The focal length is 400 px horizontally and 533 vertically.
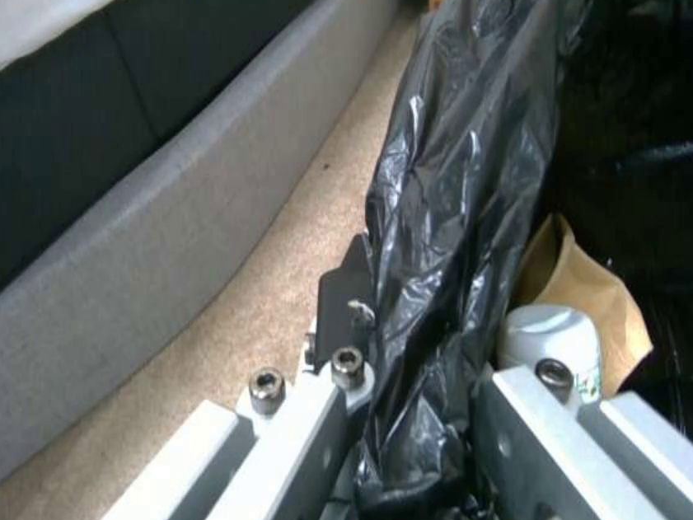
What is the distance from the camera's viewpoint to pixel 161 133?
460mm

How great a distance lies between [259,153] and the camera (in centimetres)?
57.5

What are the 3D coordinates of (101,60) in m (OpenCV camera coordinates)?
(-0.239, -0.146, 0.377)

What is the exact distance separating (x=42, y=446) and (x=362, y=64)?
2.365ft

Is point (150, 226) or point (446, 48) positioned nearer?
point (446, 48)

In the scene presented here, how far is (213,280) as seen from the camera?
0.571 metres

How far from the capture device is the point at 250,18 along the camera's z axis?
20.60 inches

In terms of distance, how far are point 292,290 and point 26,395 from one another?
0.324 meters

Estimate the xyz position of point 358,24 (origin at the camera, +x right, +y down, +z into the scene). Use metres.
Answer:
(0.023, -0.336, 0.759)

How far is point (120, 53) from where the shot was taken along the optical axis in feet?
1.280

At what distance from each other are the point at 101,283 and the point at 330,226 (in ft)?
1.060

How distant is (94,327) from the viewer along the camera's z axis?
453 mm

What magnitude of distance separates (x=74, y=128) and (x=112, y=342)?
0.202 metres

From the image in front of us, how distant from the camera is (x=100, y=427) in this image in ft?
1.607

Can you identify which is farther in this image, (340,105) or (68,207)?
(340,105)

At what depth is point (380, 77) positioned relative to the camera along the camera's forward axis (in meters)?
0.858

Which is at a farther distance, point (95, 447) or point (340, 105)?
point (340, 105)

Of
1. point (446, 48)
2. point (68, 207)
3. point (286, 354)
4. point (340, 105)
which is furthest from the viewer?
point (340, 105)

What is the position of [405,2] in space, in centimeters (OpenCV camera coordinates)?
(14.5, -47.2, 98.1)

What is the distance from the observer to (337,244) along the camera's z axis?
0.612m

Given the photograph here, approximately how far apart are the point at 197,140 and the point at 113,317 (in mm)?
188

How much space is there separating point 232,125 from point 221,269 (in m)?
0.159

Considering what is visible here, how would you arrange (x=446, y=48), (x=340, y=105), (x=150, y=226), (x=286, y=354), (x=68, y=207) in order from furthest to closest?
1. (x=340, y=105)
2. (x=286, y=354)
3. (x=150, y=226)
4. (x=68, y=207)
5. (x=446, y=48)
